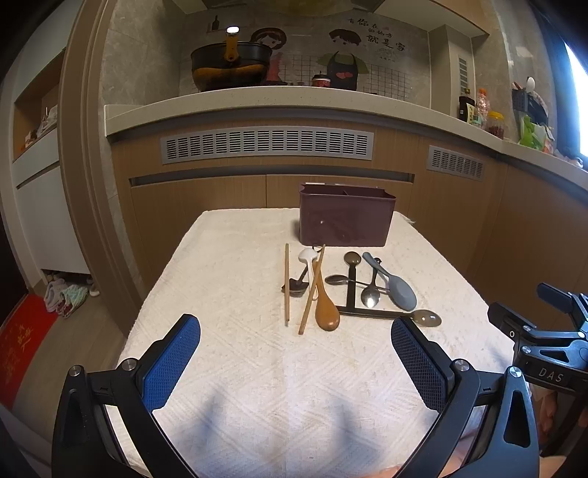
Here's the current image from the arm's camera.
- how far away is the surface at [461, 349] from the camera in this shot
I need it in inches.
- Depth: 8.4 inches.
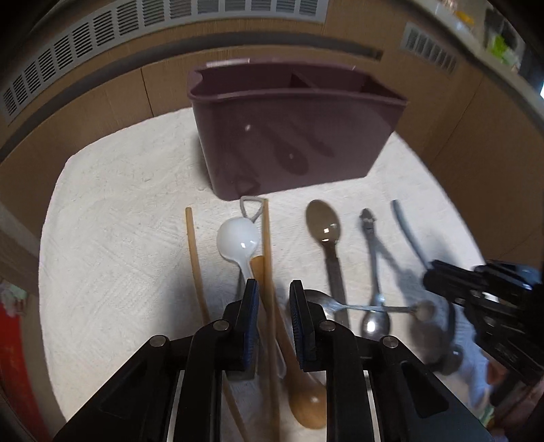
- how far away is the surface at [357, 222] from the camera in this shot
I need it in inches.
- Depth: 7.5 inches.
